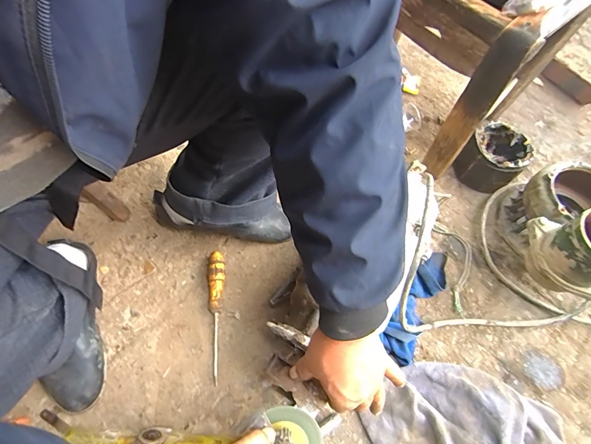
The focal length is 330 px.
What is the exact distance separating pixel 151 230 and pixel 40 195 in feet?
0.89

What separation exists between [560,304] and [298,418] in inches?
21.31

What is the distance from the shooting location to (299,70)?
0.727 feet

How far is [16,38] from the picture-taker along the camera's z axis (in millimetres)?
144

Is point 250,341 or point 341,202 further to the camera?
point 250,341

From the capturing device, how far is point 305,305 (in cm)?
46.5

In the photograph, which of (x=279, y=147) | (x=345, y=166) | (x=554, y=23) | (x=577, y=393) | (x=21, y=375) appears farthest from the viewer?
(x=577, y=393)

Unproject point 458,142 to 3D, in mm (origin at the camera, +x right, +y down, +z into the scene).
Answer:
(311, -152, 630)

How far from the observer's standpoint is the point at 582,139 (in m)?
0.81

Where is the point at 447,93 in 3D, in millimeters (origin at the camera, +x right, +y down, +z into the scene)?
(386, -326, 843)

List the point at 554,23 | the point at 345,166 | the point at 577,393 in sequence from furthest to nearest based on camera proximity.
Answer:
the point at 577,393 → the point at 554,23 → the point at 345,166

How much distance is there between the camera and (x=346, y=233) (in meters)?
0.26

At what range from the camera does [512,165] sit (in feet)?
2.13

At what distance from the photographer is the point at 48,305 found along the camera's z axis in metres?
0.42

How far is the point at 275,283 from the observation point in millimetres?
611

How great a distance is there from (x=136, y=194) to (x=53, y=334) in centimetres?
31.4

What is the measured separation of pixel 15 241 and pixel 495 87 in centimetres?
68.6

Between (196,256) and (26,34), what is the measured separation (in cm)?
50.4

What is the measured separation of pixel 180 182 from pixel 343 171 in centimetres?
33.8

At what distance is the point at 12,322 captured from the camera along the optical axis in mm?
363

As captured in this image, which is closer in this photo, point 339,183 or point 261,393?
point 339,183

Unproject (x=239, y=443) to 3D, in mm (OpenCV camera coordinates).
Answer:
(-55, 215, 322)

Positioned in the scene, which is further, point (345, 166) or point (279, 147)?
point (279, 147)
